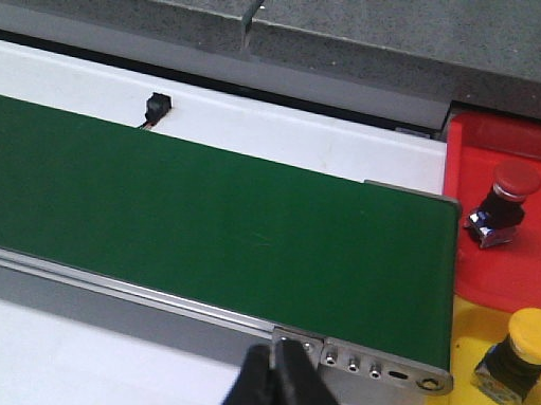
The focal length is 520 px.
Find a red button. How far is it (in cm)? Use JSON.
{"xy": [516, 177], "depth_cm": 42.5}
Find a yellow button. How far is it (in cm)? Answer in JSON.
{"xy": [540, 335], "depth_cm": 33.1}
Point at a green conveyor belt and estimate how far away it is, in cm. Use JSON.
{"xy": [273, 242], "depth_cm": 37.5}
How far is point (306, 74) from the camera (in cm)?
56.5
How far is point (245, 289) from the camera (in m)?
0.35
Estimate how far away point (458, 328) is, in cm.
41.1
